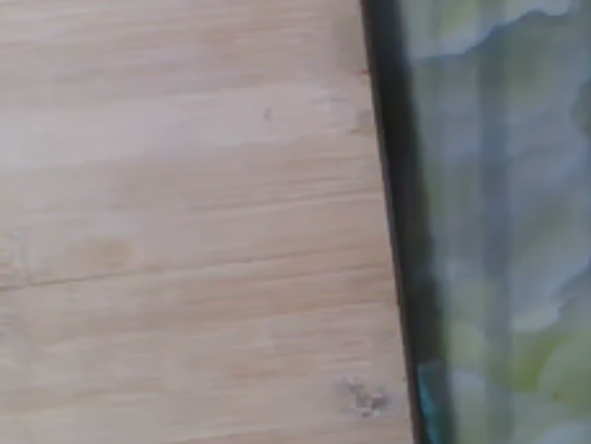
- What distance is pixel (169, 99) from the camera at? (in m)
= 0.417
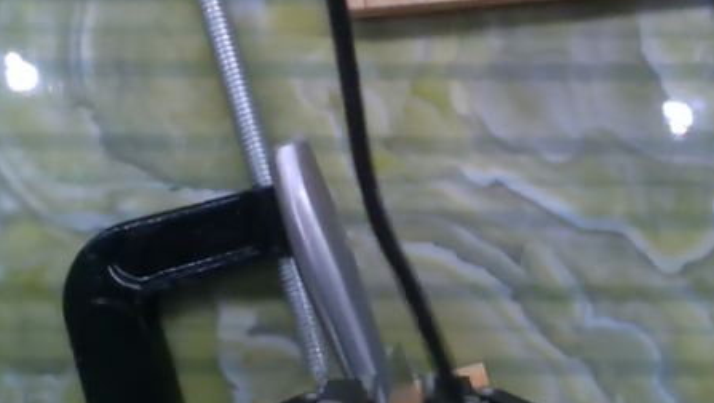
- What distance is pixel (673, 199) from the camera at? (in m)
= 0.375
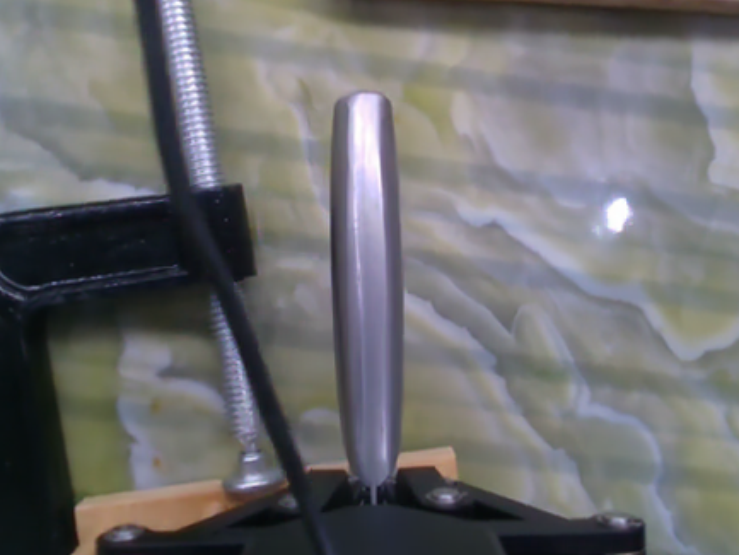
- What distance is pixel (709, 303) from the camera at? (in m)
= 0.337
